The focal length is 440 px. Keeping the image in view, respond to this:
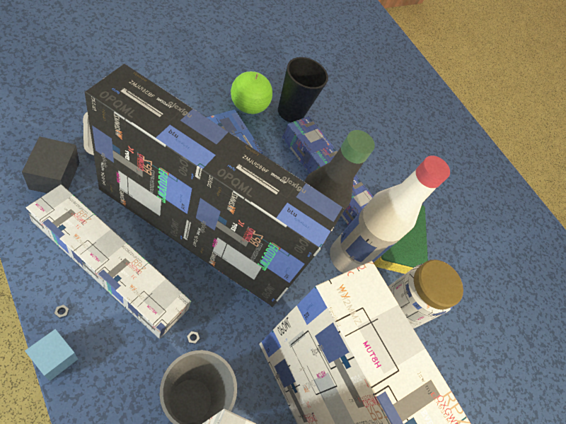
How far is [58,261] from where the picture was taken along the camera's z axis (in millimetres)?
530

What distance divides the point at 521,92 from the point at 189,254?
86.99 inches

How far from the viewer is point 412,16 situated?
2.282m

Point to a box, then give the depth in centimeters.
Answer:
(204,185), 44.6 centimeters

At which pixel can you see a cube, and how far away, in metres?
(52,355), 0.450 metres

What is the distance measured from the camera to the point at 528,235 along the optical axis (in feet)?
2.527

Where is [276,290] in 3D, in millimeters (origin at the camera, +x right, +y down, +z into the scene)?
(-7, 96, 533)

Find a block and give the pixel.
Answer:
[50,165]

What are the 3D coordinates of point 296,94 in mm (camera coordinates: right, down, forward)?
(20, -184, 683)

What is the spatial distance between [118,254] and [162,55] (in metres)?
0.387

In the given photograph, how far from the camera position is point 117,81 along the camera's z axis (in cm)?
45.2

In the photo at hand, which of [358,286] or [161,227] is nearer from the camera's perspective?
[358,286]

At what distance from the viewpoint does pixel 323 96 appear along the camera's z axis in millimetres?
801

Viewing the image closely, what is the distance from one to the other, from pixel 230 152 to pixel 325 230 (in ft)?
0.407

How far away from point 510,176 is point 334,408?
2.051 feet

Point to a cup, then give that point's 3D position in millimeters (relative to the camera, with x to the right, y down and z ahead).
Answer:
(298, 93), at (24, -184, 680)

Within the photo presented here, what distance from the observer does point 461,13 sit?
243.7 centimetres

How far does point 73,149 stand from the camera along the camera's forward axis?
0.564 m

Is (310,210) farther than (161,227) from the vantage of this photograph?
No

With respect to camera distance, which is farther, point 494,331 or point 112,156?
point 494,331

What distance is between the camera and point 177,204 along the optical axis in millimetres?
506
